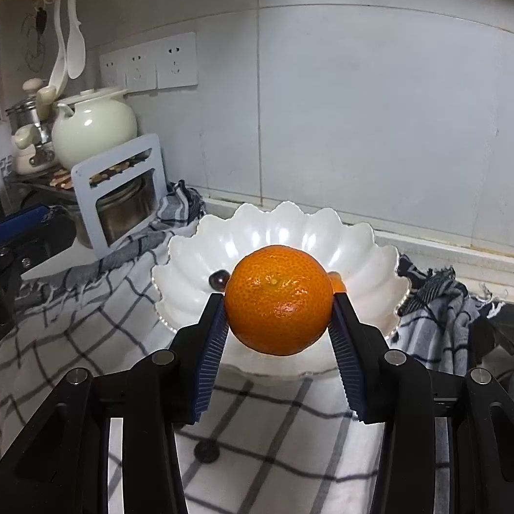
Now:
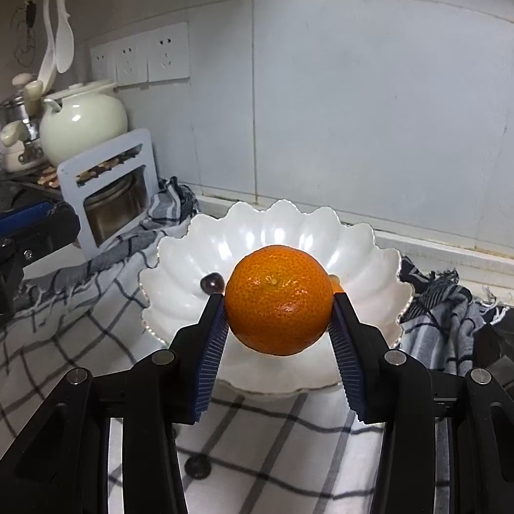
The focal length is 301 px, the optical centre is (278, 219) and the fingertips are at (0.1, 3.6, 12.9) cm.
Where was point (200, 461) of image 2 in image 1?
[209, 446]
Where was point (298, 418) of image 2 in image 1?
[302, 404]
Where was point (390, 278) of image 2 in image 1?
[388, 274]
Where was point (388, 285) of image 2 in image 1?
[387, 280]
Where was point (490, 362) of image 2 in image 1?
[485, 352]
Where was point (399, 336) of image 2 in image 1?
[397, 325]
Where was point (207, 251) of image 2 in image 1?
[214, 249]
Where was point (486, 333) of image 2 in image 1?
[481, 324]
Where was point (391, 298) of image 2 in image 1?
[389, 292]
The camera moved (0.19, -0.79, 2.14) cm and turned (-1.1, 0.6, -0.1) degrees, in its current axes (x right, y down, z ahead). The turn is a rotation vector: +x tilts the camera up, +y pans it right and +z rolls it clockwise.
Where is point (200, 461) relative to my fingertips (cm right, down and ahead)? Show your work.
Match in image 1: (209, 446)
Lens distortion: too large to triangulate
Depth by eye ≈ 17.9 cm
Right of the camera ≈ -6.3 cm
Down from the camera ≈ 19.7 cm
Offset = (right, down, depth) - fingertips = (-6.3, 19.7, 17.9) - (0.1, 3.6, 12.9) = (-6.4, 16.1, 5.0) cm
Is that point where the fingertips would close? no
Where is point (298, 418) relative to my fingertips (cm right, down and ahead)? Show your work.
Match in image 1: (302, 404)
Lens distortion: too large to triangulate
Depth by eye ≈ 22.4 cm
Right of the camera ≈ 1.8 cm
Down from the camera ≈ 17.7 cm
Offset = (right, down, depth) - fingertips = (1.8, 17.7, 22.4) - (0.1, 3.6, 12.9) = (1.7, 14.1, 9.5) cm
Is that point where the fingertips would close? no
